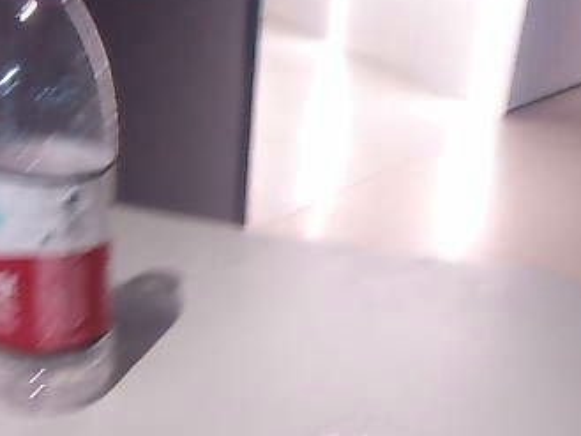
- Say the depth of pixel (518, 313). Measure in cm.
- 58.7 centimeters
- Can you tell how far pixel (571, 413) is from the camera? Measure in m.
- 0.459 meters
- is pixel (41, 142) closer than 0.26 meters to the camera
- no
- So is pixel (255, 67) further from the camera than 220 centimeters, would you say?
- yes
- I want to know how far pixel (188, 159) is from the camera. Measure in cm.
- 252.8 centimeters
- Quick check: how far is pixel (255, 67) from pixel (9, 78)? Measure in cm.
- 244.5 centimeters
